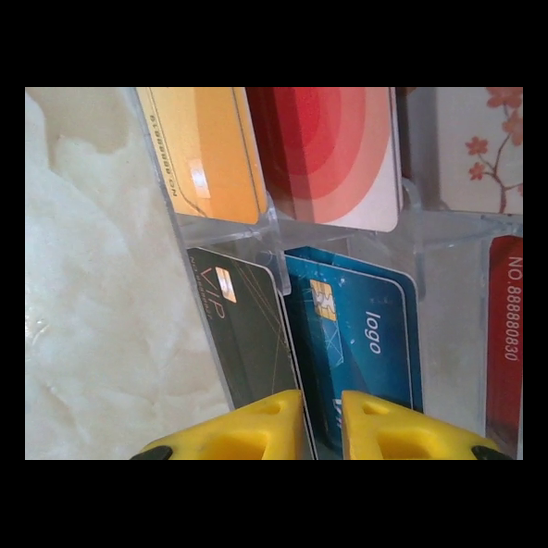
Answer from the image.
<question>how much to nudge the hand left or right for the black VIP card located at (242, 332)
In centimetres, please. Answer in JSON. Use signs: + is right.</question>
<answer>{"right_cm": -2.4}</answer>
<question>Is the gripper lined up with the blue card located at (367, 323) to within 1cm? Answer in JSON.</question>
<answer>{"value": false}</answer>
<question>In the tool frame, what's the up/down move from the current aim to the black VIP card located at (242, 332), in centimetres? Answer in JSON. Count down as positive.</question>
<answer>{"down_cm": -0.8}</answer>
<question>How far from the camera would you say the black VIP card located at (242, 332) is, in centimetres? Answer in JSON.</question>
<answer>{"value_cm": 10.9}</answer>
